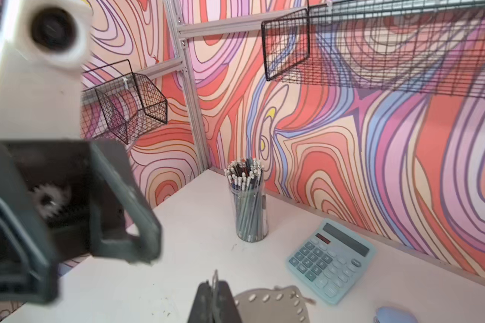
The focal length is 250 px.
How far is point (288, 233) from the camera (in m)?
0.629
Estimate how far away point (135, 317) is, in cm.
52.2
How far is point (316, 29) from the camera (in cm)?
51.4
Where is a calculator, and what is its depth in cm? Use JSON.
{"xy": [329, 262], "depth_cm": 51.9}
